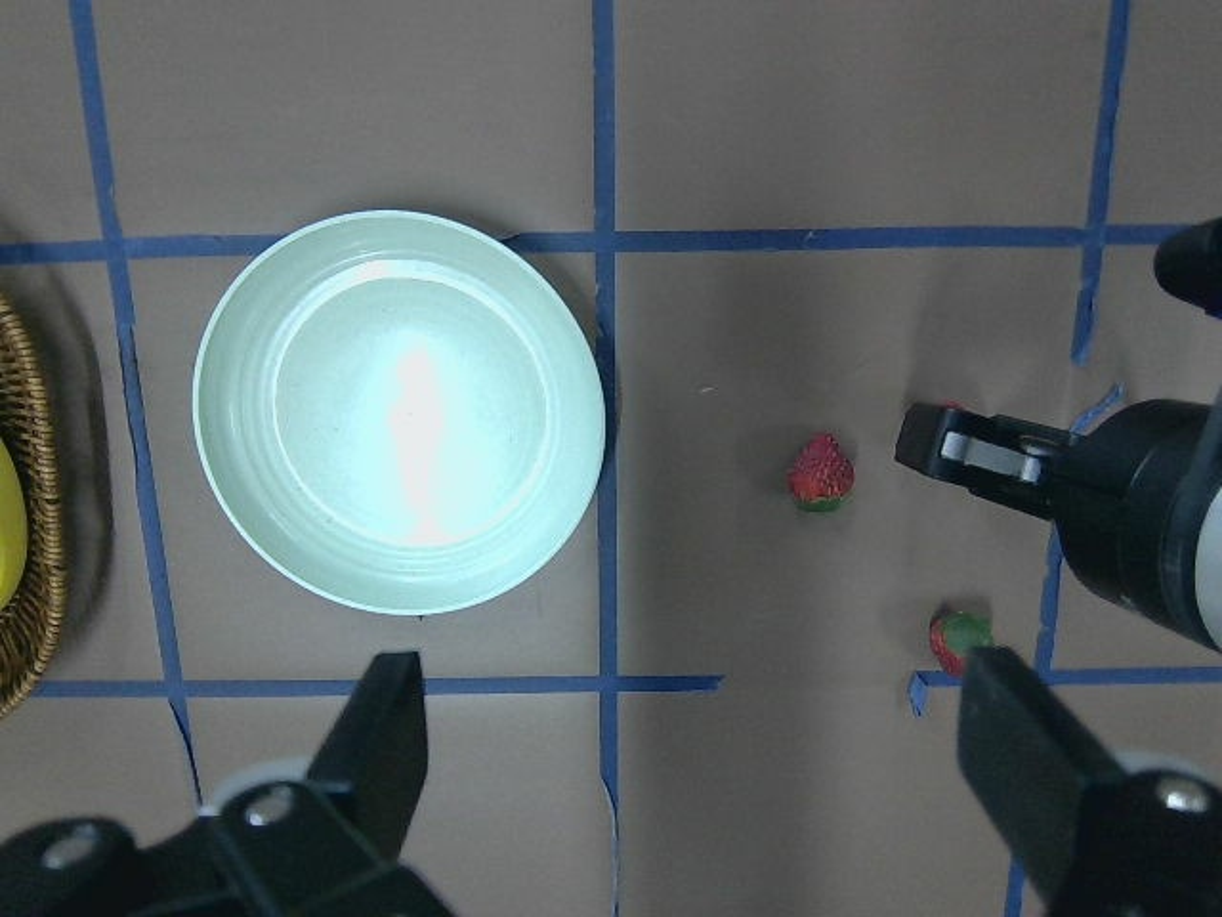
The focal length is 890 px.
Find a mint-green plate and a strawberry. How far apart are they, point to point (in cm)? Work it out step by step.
Mint-green plate: at (401, 430), depth ≈ 45.0 cm
Strawberry: at (821, 476), depth ≈ 43.6 cm
Gap in the image plane ≈ 21.0 cm
Depth gap = 45.0 - 43.6 = 1.4 cm
Distance = sqrt(gap in the image plane^2 + depth gap^2) = sqrt(21.0^2 + 1.4^2) = 21.0 cm
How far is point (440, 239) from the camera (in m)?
0.415
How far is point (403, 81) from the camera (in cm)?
41.4
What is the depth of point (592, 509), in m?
0.467
